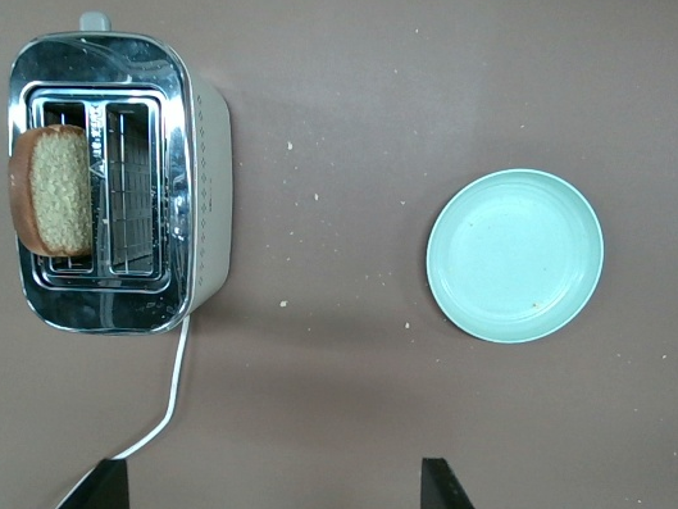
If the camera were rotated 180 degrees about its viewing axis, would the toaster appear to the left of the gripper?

no

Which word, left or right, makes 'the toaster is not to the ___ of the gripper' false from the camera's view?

left

